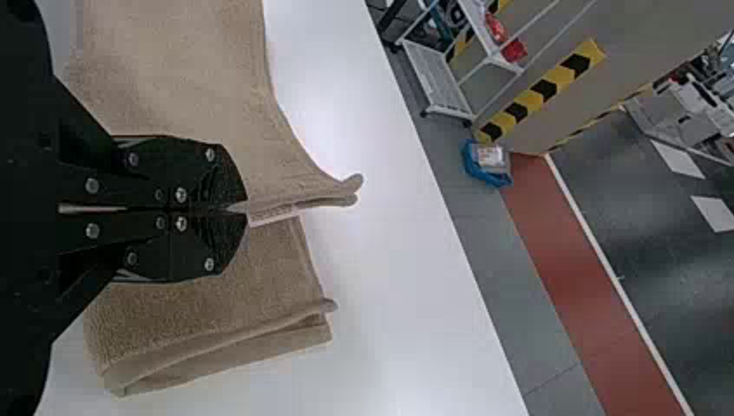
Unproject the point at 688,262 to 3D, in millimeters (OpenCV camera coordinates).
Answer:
(3183, 542, 3649)

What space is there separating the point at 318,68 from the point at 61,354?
0.394 metres

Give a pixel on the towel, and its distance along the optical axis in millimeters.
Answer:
(181, 70), 356 millimeters

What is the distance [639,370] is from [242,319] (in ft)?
8.749

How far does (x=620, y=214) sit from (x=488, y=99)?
1.900m

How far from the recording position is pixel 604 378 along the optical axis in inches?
75.63

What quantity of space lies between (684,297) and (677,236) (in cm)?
104.3

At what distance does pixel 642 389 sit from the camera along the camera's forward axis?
207.9 cm

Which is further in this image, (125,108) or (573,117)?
(573,117)

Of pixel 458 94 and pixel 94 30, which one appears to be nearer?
pixel 94 30

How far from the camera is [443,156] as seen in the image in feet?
6.807

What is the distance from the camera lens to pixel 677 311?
9.515ft

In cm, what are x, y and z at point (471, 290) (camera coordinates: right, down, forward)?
(12.2, 9.6, 43.8)

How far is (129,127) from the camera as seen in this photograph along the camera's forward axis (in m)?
0.301

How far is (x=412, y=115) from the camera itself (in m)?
2.100

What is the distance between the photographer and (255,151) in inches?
13.98

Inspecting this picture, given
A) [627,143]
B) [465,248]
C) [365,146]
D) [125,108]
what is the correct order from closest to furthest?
[125,108] → [365,146] → [465,248] → [627,143]

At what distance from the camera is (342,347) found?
12.62 inches
